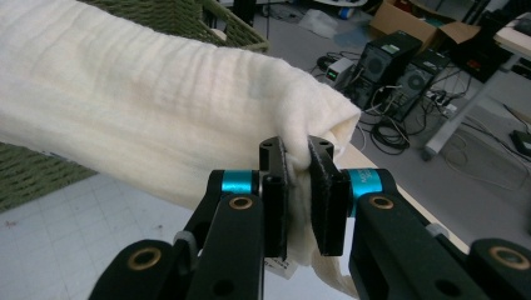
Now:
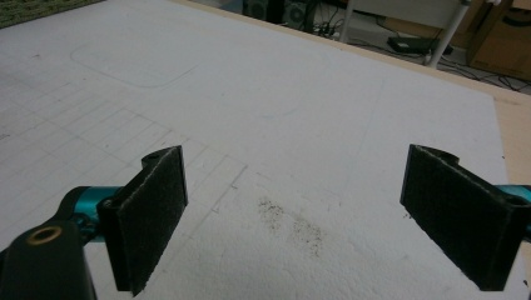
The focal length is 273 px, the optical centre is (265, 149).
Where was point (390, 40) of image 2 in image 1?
[514, 133]
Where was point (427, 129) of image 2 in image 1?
out of view
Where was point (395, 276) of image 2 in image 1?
out of view
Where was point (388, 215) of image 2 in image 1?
out of view
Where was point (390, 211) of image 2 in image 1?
out of view
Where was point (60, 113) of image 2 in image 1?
out of view
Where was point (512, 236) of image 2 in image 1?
on the gripper
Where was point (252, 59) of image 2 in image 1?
out of view
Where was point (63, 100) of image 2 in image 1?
out of view
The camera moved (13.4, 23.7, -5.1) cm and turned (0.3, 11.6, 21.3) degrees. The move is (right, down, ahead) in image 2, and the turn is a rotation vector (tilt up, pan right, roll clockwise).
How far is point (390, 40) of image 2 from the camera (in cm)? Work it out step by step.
Match in image 1: (514, 133)
Lens distortion: small
With the camera's turn undone = (514, 133) rotated by (-0.3, -11.6, -21.3) degrees = (410, 69)
Shift in y = 69 − 40 = 29 px
Pixels from centre = 69 − 149 = -80 px
Depth = (focal length × move down − pixels from centre × move ahead) ÷ shift = (273 × 23.7 − (-80) × (-5.1)) ÷ 29 = (6470.1 − 408) ÷ 29 = 6062.1 ÷ 29 = 209.0 cm
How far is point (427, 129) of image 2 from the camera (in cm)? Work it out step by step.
Match in image 1: out of view, so can't triangulate
Depth ≈ 26.9 cm
